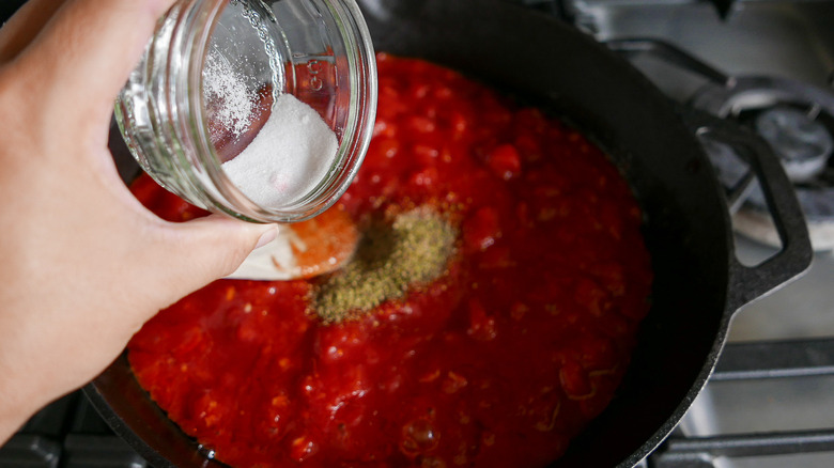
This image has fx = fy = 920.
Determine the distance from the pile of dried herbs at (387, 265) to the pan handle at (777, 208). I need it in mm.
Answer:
199 mm
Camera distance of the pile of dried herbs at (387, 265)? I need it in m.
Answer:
0.489 m
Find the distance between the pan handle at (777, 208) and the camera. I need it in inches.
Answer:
18.0 in
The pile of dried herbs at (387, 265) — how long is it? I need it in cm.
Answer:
8.6 cm
